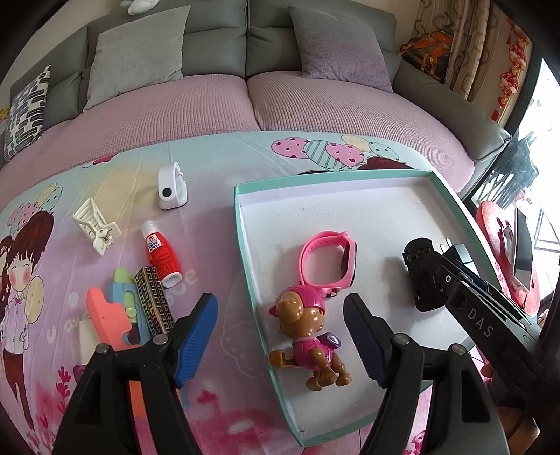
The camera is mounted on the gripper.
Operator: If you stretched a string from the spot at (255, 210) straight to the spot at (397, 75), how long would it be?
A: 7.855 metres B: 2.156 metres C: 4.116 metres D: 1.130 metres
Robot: D: 1.130 metres
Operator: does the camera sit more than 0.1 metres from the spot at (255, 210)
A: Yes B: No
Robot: A: Yes
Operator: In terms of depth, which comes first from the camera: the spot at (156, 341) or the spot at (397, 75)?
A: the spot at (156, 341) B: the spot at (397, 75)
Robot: A: the spot at (156, 341)
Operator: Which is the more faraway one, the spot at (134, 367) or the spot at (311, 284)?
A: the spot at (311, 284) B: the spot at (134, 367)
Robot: A: the spot at (311, 284)
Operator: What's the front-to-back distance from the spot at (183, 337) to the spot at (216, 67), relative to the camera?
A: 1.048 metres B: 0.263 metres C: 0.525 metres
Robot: C: 0.525 metres
